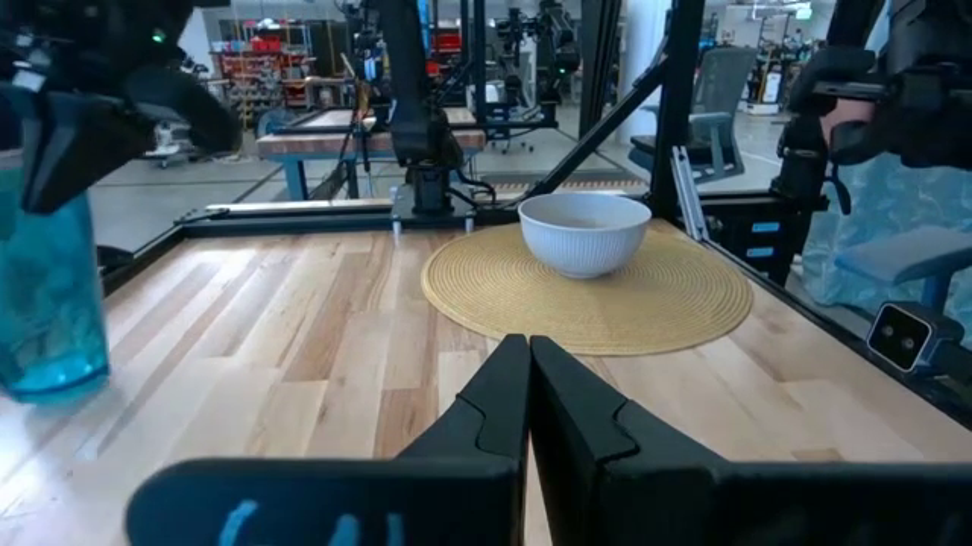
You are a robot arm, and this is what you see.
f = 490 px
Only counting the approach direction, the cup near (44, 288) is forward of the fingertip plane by 0.22 m.
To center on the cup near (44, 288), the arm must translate left.
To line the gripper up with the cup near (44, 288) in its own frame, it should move 0.32 m left and 0.07 m down.
